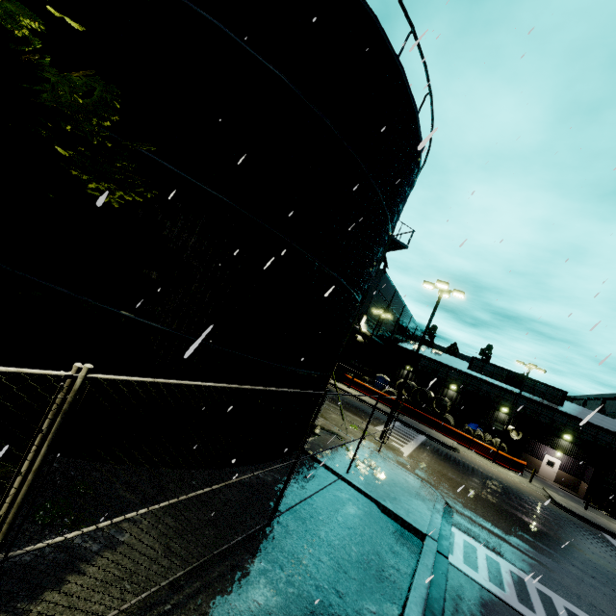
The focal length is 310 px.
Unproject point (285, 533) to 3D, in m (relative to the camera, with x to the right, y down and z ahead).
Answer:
(-0.49, 4.87, 6.64)

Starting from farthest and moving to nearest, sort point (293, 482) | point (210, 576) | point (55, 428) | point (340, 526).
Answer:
point (293, 482)
point (340, 526)
point (210, 576)
point (55, 428)

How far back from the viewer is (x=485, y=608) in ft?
24.2

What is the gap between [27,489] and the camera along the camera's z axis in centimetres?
244

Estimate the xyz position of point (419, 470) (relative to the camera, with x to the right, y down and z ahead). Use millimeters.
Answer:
(5922, 8639, 16406)

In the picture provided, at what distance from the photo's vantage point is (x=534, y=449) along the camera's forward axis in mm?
36625

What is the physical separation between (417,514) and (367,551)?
345 cm

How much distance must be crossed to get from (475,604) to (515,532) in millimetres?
8442

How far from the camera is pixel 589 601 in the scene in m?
10.2

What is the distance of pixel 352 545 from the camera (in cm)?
742

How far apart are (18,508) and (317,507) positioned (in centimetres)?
731

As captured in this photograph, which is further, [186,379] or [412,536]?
[412,536]

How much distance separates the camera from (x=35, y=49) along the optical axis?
409 centimetres

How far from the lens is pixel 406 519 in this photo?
951 cm

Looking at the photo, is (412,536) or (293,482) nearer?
(293,482)

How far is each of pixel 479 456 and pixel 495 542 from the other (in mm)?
21230

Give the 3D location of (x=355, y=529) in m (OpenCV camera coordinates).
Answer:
(1.24, 5.78, 8.02)

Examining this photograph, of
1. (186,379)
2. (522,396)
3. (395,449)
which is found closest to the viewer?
(186,379)

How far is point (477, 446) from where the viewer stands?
30.2 meters

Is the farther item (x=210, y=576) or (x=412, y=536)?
(x=412, y=536)

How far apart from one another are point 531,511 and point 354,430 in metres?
11.7

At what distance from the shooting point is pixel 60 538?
9.27 feet

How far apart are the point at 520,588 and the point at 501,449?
29365mm
